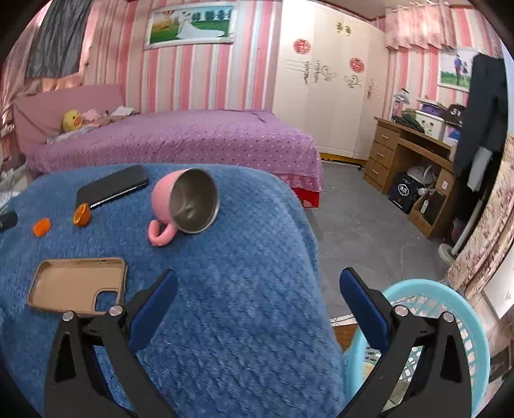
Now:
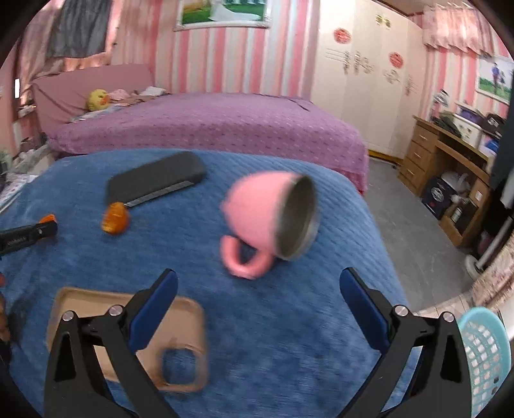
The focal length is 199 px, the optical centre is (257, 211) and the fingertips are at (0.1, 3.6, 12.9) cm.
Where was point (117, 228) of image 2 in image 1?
[82, 220]
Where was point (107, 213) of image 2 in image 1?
[76, 212]
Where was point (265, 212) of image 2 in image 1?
[166, 195]
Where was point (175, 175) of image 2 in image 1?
[127, 183]
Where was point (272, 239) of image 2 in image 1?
[170, 214]
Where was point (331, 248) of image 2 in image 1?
[230, 225]
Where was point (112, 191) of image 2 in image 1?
[80, 197]
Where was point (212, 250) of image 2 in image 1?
[143, 231]
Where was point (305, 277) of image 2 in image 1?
[201, 244]
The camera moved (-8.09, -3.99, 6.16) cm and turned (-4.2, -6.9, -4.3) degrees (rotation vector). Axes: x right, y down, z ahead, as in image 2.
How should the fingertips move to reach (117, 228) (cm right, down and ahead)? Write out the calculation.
Match in image 1: (82, 220)
Lens distortion: too large to triangulate
Estimated depth: about 18.4 cm
Right of the camera: about -16.0 cm
Down from the camera: about 2.0 cm
Offset = (right, down, depth) - fingertips = (-16.0, 2.0, 18.4) - (0.1, 3.6, 12.9) = (-16.1, -1.6, 5.5) cm
Is that point where the fingertips would close? no
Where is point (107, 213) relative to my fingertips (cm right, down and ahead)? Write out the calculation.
Match in image 1: (76, 212)
Lens distortion: too large to triangulate
Estimated depth: about 18.6 cm
Right of the camera: about -17.8 cm
Down from the camera: about 0.3 cm
Offset = (right, down, depth) - fingertips = (-17.8, 0.3, 18.6) - (0.1, 3.6, 12.9) = (-17.9, -3.3, 5.7) cm
Is that point where the fingertips would close? no
